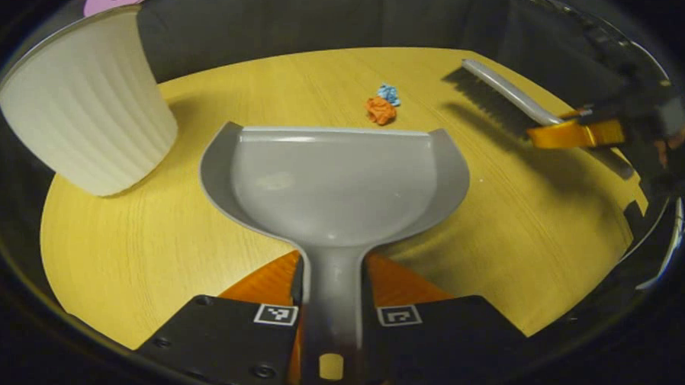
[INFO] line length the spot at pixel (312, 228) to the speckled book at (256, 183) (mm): Not in frame
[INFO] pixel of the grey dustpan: (332, 184)
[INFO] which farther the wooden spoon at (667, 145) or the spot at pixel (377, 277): No wooden spoon in this image
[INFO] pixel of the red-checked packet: No red-checked packet visible
